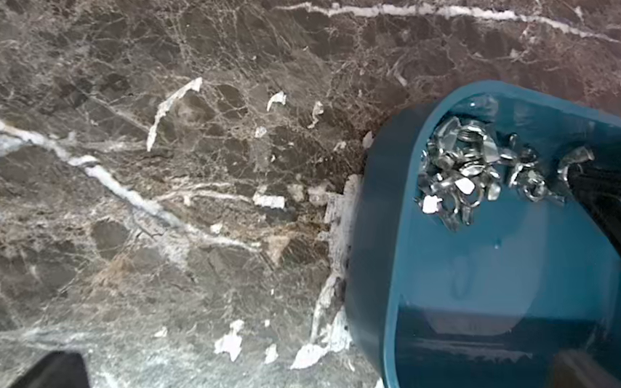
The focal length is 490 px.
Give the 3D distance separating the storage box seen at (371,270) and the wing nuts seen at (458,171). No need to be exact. 9 cm
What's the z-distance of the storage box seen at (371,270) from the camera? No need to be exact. 25 cm
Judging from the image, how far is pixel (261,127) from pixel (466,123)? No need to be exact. 12 cm
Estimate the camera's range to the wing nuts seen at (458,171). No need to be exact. 30 cm
